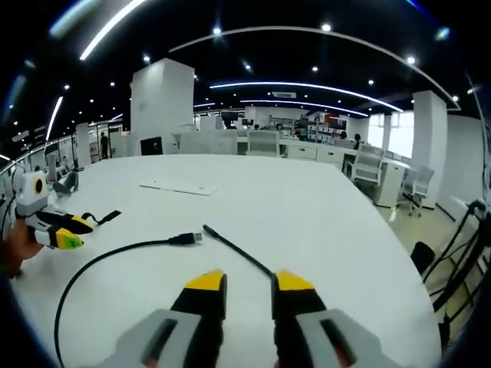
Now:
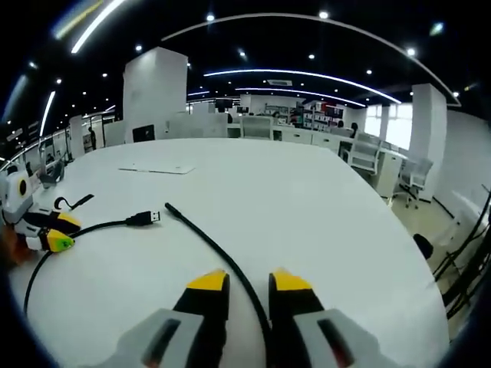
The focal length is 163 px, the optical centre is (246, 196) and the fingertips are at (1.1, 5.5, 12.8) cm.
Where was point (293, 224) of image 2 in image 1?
[307, 241]
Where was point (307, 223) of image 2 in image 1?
[317, 239]
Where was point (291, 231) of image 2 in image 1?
[306, 246]
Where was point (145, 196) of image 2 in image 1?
[177, 217]
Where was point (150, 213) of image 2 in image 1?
[193, 234]
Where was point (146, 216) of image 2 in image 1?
[189, 237]
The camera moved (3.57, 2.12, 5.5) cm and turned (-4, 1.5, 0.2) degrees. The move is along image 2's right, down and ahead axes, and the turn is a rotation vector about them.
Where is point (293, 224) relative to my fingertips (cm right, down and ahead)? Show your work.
Same point in image 1: (307, 241)
Lens distortion: small
Without the rotation = (307, 241) rotated by (4, -1.5, -0.2) degrees = (301, 228)
Disparity in x = 301 - 293 = 8 px, too small to triangulate
Depth by eye ≈ 20.2 cm
Right of the camera ≈ 6.0 cm
Down from the camera ≈ 3.6 cm
Offset = (right, down, depth) - fingertips = (6.0, 3.6, 20.2) - (1.1, 5.5, 12.8) = (4.9, -1.9, 7.4) cm
Would the fingertips close on that exact spot? no
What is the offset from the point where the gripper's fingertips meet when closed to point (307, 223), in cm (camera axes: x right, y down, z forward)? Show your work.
Same point in image 1: (317, 239)
Lens distortion: small
Without the rotation = (317, 239) rotated by (4, -1.5, -0.2) degrees = (311, 226)
Disparity in x = 311 - 307 = 4 px, too small to triangulate
Depth by eye ≈ 20.2 cm
Right of the camera ≈ 8.0 cm
Down from the camera ≈ 3.6 cm
Offset = (right, down, depth) - fingertips = (8.0, 3.6, 20.2) - (1.1, 5.5, 12.8) = (6.9, -1.9, 7.4) cm
Would the fingertips close on that exact spot? no
